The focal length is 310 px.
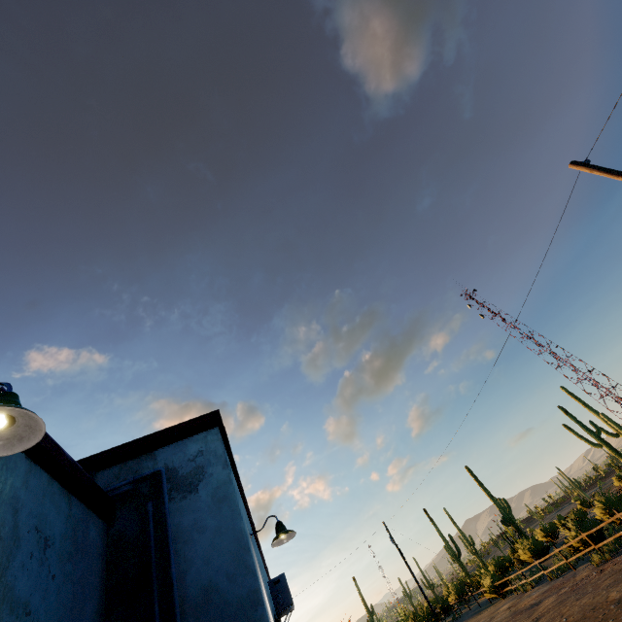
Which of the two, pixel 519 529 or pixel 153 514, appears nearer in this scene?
pixel 153 514

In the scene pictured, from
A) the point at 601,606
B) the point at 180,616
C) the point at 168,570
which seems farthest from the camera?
the point at 601,606

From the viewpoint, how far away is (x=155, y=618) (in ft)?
10.8

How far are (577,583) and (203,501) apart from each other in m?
15.0

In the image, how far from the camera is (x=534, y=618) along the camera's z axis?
9898 mm

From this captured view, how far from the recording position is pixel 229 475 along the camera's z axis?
14.9 feet

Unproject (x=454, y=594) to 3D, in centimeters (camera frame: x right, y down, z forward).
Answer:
(1560, 3083, 3384)

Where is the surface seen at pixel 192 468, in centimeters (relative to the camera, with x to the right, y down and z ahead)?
(-175, 234, 461)

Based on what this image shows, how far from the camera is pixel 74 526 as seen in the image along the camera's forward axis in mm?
3309

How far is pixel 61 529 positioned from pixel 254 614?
2212 mm

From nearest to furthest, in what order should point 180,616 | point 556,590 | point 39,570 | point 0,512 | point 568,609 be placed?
point 0,512 < point 39,570 < point 180,616 < point 568,609 < point 556,590

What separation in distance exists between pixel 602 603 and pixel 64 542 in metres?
11.0

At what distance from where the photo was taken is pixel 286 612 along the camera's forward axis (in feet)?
21.6

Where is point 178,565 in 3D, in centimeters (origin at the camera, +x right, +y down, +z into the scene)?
(-160, 306, 374)

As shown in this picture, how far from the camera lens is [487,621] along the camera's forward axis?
16.0 meters

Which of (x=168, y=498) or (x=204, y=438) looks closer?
(x=168, y=498)

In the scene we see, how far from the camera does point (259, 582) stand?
4.06m

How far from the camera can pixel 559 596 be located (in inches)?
437

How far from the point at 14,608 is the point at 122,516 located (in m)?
1.96

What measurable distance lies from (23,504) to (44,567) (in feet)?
1.89

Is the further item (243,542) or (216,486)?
(216,486)

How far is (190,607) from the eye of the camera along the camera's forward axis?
3.45 metres

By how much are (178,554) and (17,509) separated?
78.9 inches
